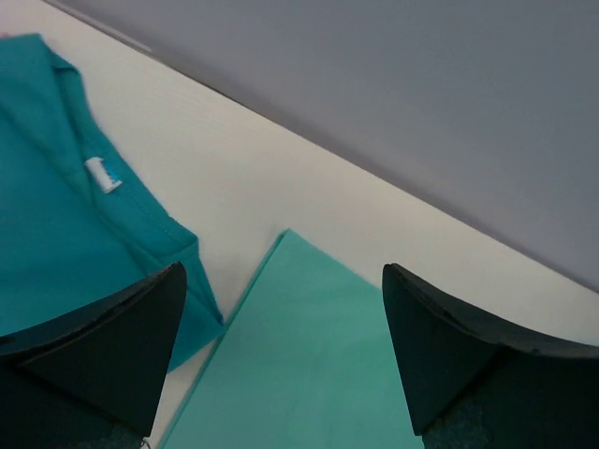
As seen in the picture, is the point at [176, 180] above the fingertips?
Yes
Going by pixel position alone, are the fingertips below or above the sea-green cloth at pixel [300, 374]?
Above
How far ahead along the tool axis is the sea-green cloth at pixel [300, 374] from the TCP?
Around 20 mm
